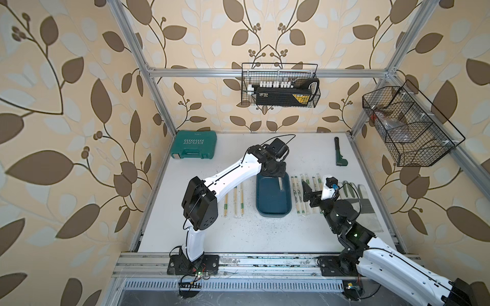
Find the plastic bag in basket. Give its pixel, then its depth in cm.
(389, 122), 74.6 cm
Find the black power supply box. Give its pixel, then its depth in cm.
(265, 96), 85.0 cm
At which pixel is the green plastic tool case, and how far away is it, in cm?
(201, 144), 111.0 cm
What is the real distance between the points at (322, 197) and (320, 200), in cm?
1.6
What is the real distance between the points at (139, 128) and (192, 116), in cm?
32.5
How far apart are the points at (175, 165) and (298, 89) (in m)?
0.781
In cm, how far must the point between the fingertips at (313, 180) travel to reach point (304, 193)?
7.1
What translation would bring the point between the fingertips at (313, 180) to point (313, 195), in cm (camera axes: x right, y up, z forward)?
-2.5, -4.2, -8.1
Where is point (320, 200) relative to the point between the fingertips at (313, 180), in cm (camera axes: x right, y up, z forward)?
-0.1, -5.6, -8.6
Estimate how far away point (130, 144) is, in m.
0.852
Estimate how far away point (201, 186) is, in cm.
51.0
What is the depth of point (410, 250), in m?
0.832
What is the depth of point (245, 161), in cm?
57.0
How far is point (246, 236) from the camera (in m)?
0.837
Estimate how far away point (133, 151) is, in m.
0.869
